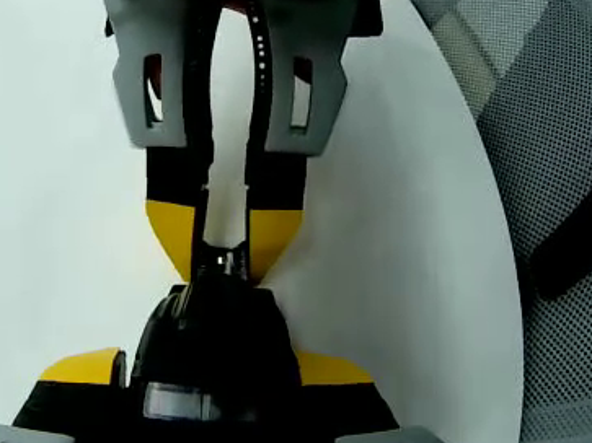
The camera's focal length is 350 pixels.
[request] Is the spot at pixel (403, 80) in front of the spot at pixel (240, 124), as seen from the camera?
[reply] no
[request] Work out how far the spot at pixel (460, 12) is from the camera's viewpoint. No need to be exact.
[reply] 0.29m
[request] Give the 3D distance separating the spot at pixel (403, 80) and the spot at pixel (281, 248). No need to be exact.
[reply] 0.18m
[request] For my depth test, please say which of the spot at pixel (395, 15) and the spot at pixel (317, 267) is the farther object.
[reply] the spot at pixel (395, 15)
[request] What's the depth to the spot at pixel (281, 248)? No need to be exact.
[reply] 0.15m
[request] The spot at pixel (318, 26) — depth? No need to be exact.
[reply] 0.10m
[request] If I drew a straight line from the spot at pixel (318, 26) to the spot at pixel (395, 15), how long would it be? No need to be exact.
[reply] 0.25m
